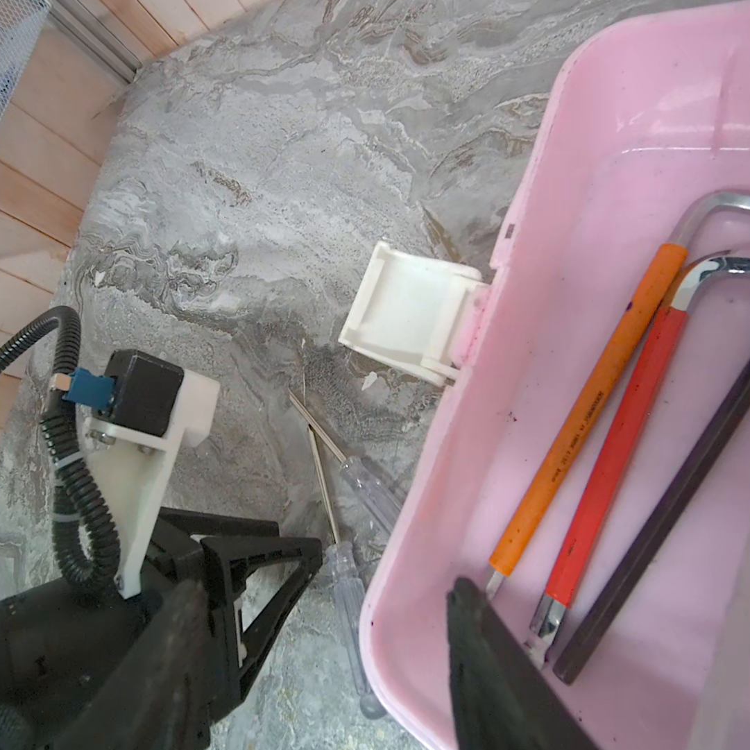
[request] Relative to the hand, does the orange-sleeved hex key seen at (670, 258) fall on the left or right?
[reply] Right
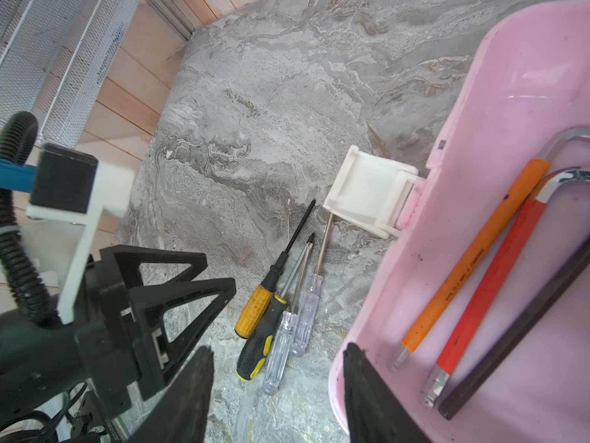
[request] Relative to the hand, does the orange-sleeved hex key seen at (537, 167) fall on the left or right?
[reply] Right
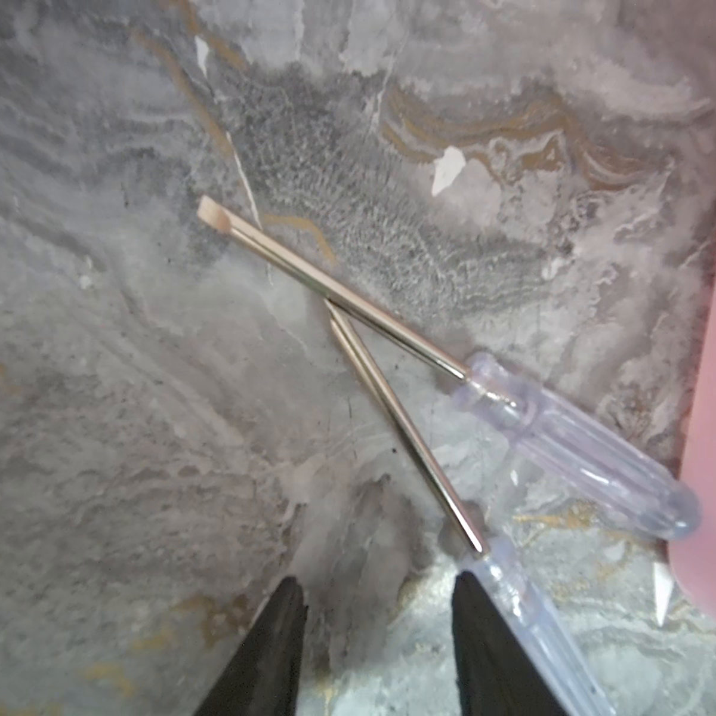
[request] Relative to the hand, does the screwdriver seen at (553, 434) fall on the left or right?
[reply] Right
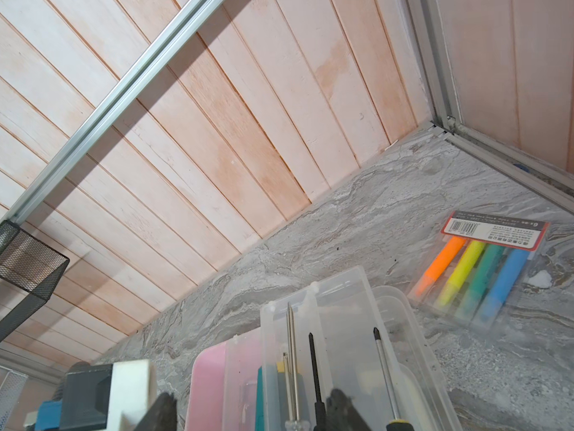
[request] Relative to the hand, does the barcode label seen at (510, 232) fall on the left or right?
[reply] Right
